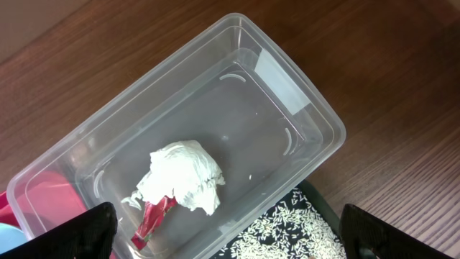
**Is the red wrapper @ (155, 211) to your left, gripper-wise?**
Yes.

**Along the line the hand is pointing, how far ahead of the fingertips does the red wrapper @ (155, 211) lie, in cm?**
15.6 cm.

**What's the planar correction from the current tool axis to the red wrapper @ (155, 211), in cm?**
Left by 9.4 cm, down by 15.1 cm.

